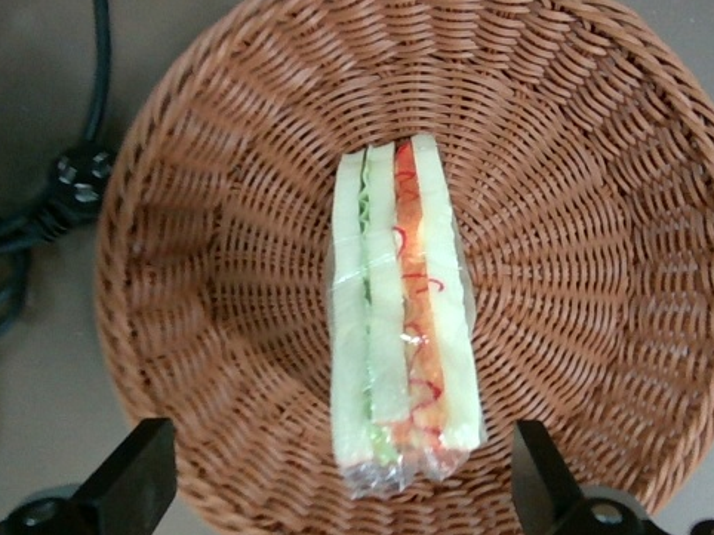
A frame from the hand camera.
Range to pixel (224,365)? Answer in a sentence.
Relative to the camera, pixel (224,365) sits at a depth of 30.2 cm.
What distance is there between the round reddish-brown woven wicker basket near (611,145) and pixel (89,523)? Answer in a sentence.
The round reddish-brown woven wicker basket near (611,145) and pixel (89,523) sit about 26.2 cm from each other.
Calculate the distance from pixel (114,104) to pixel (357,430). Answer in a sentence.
The real-world distance between pixel (114,104) and pixel (357,430) is approximately 22.1 cm.
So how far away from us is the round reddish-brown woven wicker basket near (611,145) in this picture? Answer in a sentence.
The distance from the camera to the round reddish-brown woven wicker basket near (611,145) is 27.5 cm.
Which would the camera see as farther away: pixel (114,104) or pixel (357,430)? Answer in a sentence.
In this photo, of pixel (114,104) and pixel (357,430), the more distant one is pixel (114,104).
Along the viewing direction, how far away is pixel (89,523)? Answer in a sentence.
The range from the camera to pixel (89,523) is 11.6 cm.
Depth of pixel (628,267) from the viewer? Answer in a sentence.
Pixel (628,267) lies at roughly 28.6 cm from the camera.
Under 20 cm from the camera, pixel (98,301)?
No.
